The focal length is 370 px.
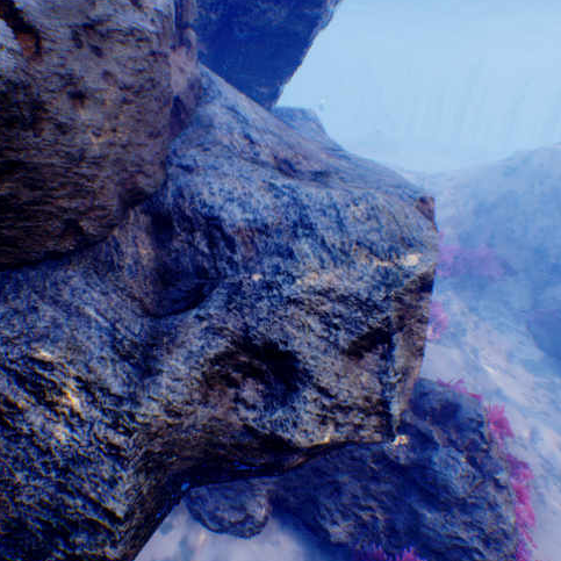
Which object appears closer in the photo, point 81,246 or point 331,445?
point 81,246

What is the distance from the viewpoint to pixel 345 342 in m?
2.29

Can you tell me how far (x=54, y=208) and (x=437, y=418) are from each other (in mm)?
3919

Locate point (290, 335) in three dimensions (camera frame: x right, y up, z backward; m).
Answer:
(0.06, -0.34, -2.25)

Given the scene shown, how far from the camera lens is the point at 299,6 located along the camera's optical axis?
5.28 metres

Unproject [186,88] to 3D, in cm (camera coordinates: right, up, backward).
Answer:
(-93, 188, -378)

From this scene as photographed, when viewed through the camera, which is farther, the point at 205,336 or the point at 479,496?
the point at 479,496

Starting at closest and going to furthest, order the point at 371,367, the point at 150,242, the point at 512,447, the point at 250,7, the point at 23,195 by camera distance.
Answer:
the point at 23,195 < the point at 371,367 < the point at 150,242 < the point at 250,7 < the point at 512,447

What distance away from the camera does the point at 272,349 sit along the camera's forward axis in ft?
7.39

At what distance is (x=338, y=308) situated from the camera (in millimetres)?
2303

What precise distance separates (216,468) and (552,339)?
8918mm

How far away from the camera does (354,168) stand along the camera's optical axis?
4652mm

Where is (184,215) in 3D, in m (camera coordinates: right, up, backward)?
(-0.67, 0.45, -2.63)

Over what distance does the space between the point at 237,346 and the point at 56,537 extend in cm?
126

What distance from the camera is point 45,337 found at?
6.36ft

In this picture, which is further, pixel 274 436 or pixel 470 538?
pixel 470 538

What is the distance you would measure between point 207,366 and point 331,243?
3.66 ft

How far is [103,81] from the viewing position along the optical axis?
2.13 meters

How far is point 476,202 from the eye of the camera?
11410mm

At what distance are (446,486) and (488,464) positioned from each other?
0.55 m

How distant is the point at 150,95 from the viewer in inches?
100

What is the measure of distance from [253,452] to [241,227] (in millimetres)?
1462

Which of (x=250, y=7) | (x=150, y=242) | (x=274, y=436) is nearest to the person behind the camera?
(x=274, y=436)
